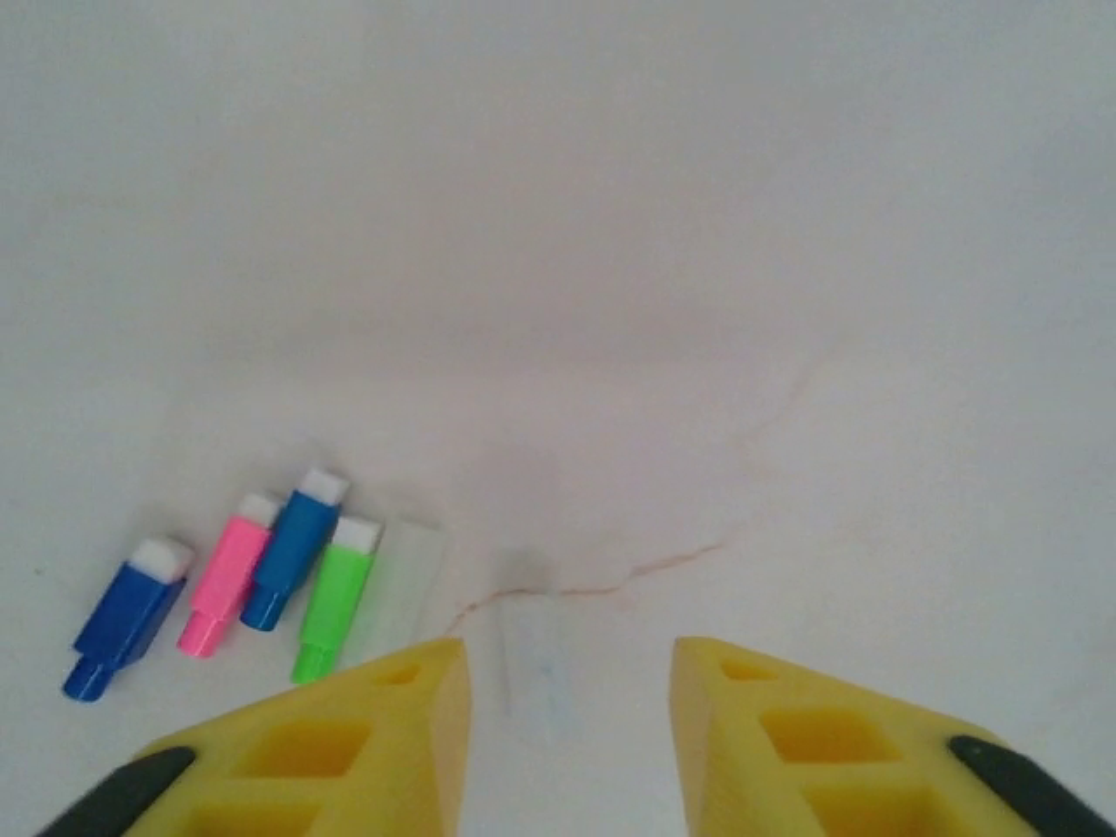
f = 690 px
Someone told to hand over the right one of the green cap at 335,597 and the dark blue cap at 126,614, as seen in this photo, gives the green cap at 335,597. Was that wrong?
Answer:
No
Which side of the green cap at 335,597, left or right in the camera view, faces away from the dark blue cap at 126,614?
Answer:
Right
